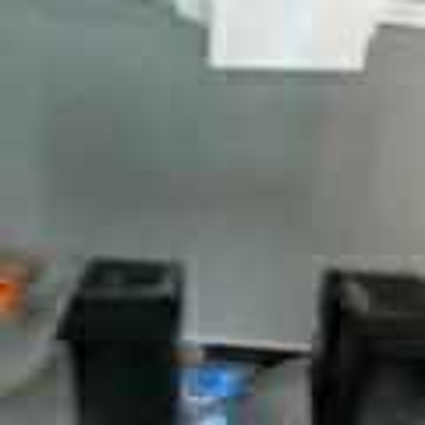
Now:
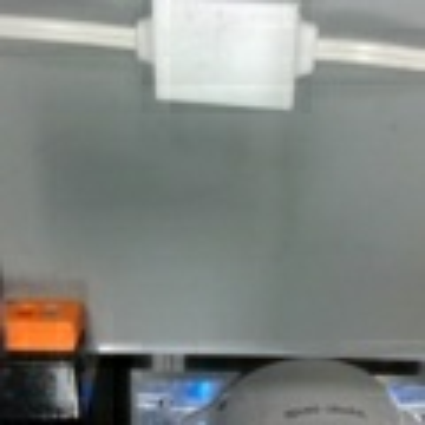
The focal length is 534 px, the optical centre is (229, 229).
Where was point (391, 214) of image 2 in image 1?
out of view
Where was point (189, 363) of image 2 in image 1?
[209, 351]
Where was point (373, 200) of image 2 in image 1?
out of view
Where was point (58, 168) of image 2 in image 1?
[85, 134]
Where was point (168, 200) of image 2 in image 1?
[202, 175]
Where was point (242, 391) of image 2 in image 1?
[263, 385]
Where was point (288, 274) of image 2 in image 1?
[328, 263]
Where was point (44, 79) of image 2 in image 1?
[75, 34]
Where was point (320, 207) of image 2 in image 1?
[369, 191]
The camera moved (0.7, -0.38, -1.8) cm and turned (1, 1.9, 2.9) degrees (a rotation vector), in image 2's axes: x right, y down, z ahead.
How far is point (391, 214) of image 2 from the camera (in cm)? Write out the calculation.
Match in image 1: out of view, so can't triangulate
Depth ~ 21.4 cm
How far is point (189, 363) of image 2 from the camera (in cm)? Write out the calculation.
Match in image 1: (209, 351)
Lens distortion: small
With the camera's turn undone = (209, 351) rotated by (-1, -1.9, -2.9) degrees = (198, 362)
Shift in x = 198 - 189 = 9 px, too small to triangulate
Depth ~ 37.7 cm
